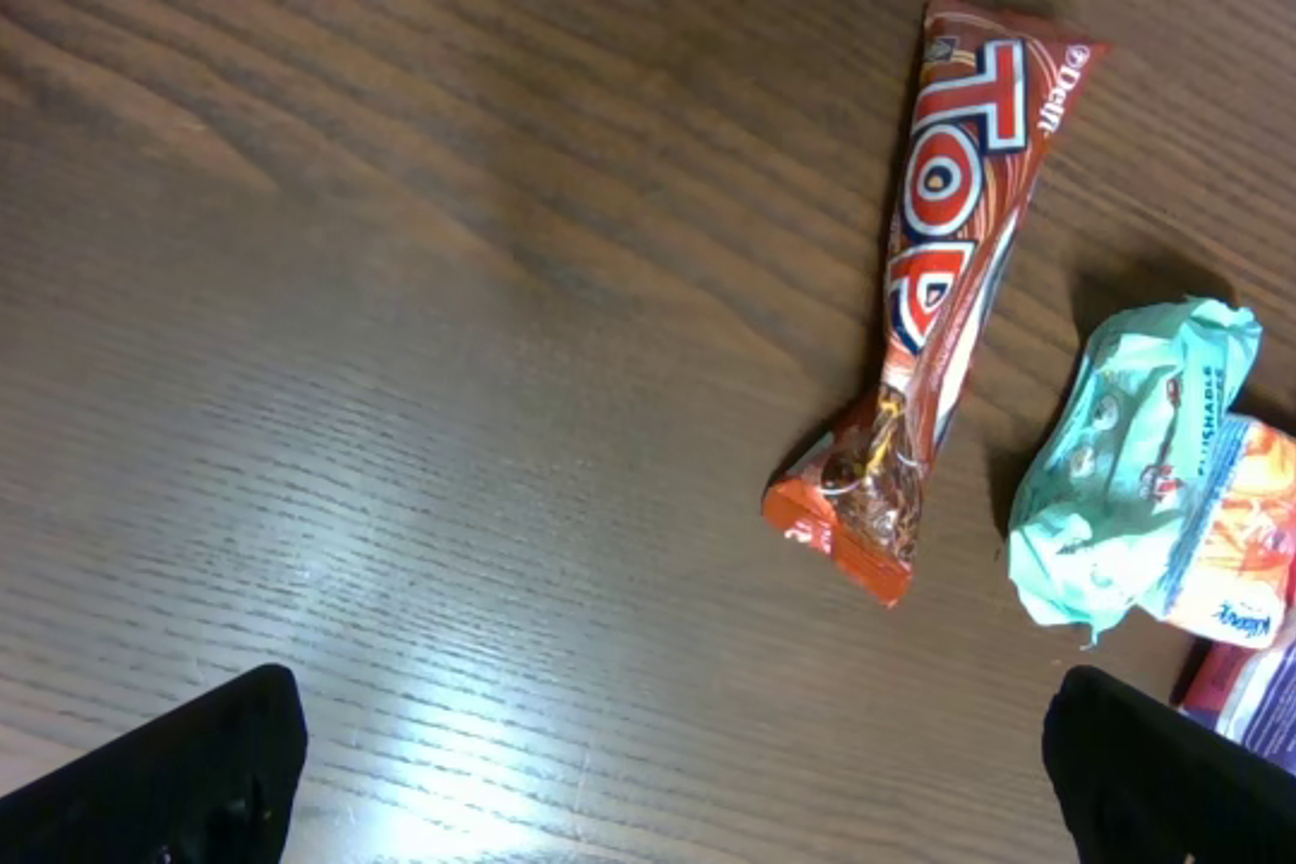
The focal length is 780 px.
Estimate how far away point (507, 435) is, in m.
0.240
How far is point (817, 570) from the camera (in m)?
0.268
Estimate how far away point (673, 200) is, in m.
0.234
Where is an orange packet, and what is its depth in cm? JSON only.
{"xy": [1006, 70], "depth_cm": 21.5}
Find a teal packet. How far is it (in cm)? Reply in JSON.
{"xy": [1112, 488], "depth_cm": 24.2}
